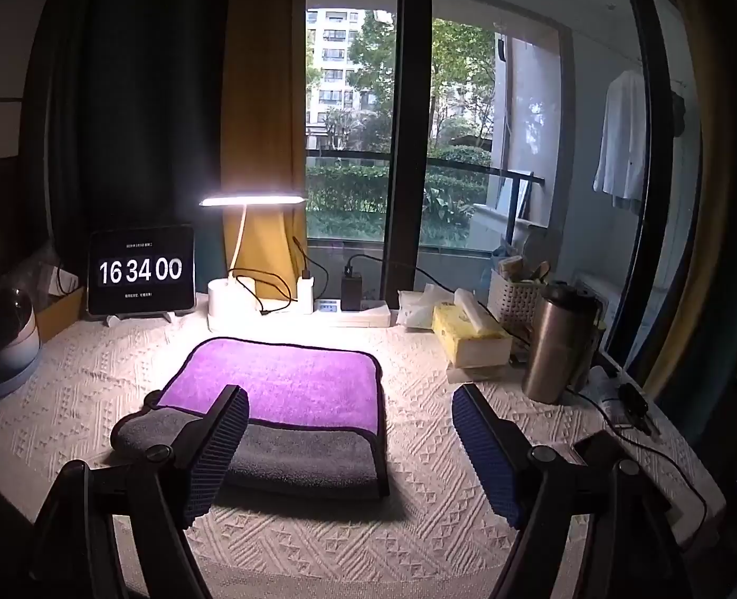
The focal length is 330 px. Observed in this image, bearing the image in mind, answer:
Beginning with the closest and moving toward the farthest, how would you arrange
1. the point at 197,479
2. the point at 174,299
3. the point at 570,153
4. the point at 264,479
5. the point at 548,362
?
1. the point at 197,479
2. the point at 264,479
3. the point at 548,362
4. the point at 174,299
5. the point at 570,153

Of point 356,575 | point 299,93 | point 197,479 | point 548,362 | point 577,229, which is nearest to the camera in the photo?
point 197,479

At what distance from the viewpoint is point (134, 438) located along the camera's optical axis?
0.257 metres

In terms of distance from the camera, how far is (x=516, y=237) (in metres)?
2.208

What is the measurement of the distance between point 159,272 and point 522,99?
2783 millimetres

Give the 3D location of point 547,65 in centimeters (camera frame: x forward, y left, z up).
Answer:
(166.7, -135.7, 171.9)

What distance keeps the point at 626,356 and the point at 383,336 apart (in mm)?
980

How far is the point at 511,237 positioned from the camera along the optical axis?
2.214 meters

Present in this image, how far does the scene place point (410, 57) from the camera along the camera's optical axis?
21.93 inches

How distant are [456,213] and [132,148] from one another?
7.836 ft

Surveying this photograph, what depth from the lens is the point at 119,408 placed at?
1.046ft

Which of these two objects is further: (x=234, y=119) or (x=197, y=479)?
(x=234, y=119)

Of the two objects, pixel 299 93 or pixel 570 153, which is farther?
pixel 570 153

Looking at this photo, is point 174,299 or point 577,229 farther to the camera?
point 577,229

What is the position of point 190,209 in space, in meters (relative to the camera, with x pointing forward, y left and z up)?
(0.573, 0.358, 0.184)

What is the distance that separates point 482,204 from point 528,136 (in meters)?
0.706

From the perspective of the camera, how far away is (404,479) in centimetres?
29.9

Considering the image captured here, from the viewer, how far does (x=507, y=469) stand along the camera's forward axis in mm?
72

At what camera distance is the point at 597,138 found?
160.4cm

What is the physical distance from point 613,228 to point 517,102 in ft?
4.205

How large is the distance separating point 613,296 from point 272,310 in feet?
6.803

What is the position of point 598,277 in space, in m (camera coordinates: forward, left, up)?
(1.998, -1.730, 0.166)

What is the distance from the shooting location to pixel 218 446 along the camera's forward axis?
0.275 ft
